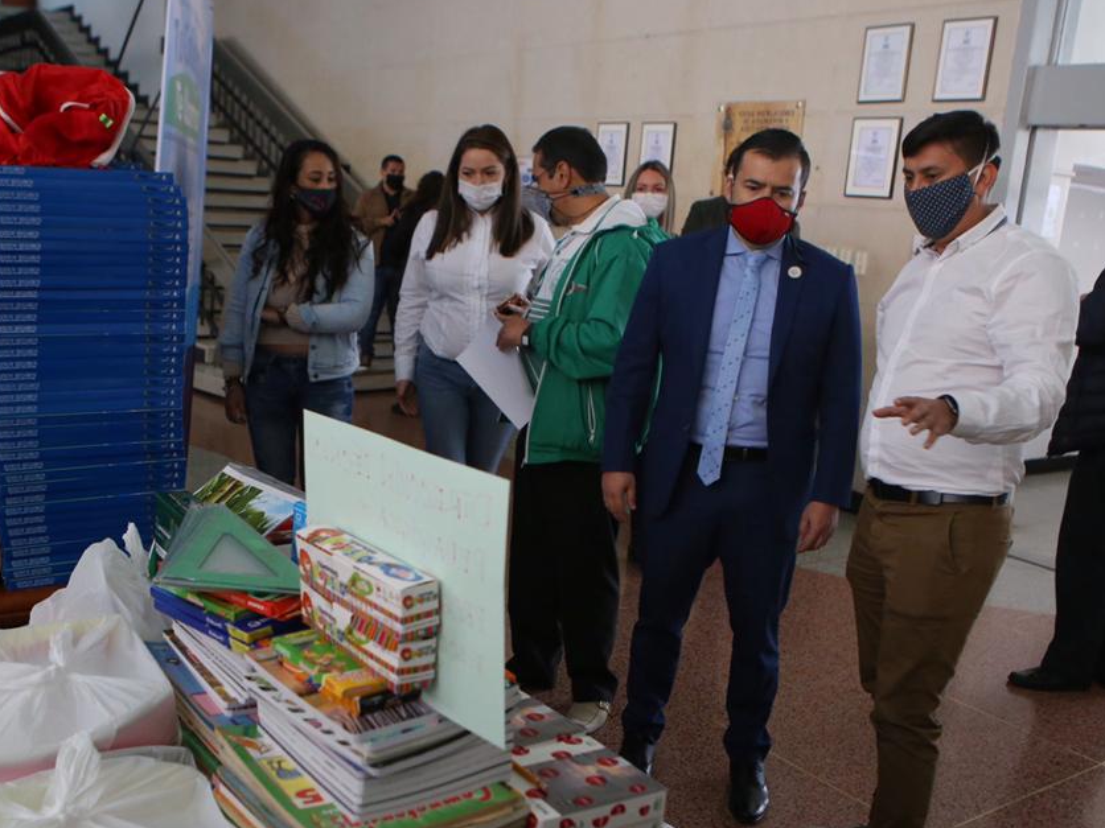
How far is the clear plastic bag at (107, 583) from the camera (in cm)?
137.0
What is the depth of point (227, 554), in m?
1.26
